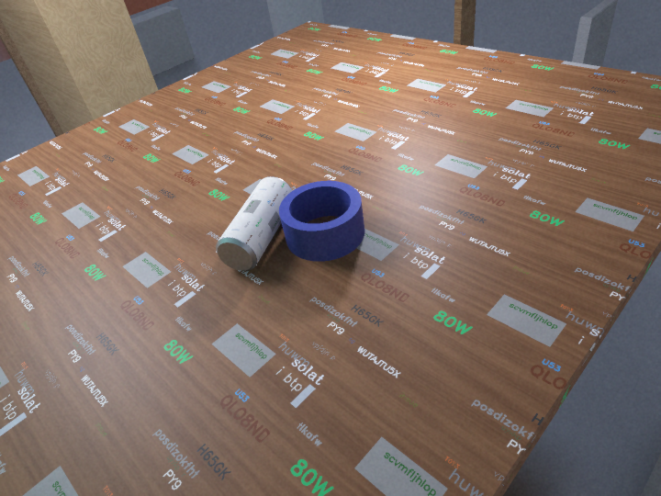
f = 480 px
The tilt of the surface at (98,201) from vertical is 90 deg.
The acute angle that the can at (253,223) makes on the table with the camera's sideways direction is 72 deg.
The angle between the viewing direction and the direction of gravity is 49 deg.
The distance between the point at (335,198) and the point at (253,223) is 11.5 cm.
